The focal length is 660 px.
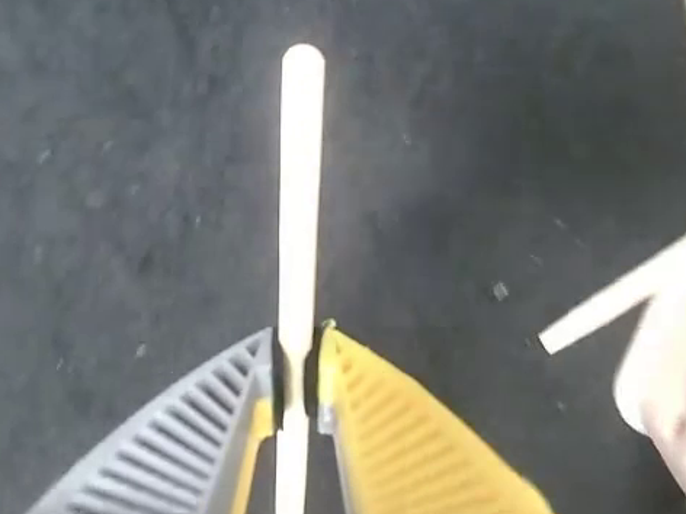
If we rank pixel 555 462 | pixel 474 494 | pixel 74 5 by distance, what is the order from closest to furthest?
1. pixel 474 494
2. pixel 74 5
3. pixel 555 462

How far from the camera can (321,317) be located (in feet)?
0.701

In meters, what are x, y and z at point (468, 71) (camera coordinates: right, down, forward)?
(0.033, -0.049, 0.177)

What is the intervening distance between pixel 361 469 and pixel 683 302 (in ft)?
0.507

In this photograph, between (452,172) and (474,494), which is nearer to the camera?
(474,494)

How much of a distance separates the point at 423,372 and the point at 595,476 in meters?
0.081

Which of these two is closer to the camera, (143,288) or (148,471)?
(148,471)

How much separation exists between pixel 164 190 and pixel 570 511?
191 millimetres

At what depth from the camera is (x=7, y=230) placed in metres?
0.195

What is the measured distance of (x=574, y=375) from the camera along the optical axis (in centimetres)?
22.6

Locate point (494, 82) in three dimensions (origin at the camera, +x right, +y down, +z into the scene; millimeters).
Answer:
(41, -47, 178)

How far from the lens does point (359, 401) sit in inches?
4.36

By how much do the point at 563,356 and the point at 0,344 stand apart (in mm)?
185

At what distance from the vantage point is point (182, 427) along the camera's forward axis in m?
0.101

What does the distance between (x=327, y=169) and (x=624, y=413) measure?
0.448ft

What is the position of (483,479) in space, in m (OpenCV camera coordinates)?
(0.019, 0.030, 0.092)

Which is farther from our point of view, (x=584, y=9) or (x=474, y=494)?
(x=584, y=9)

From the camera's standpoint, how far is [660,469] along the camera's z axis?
247 mm

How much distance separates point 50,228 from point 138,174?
3.3cm

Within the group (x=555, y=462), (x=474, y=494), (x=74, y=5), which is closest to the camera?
(x=474, y=494)

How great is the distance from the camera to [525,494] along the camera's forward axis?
8.9 centimetres

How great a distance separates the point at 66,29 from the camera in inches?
6.67

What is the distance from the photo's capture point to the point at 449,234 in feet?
0.655
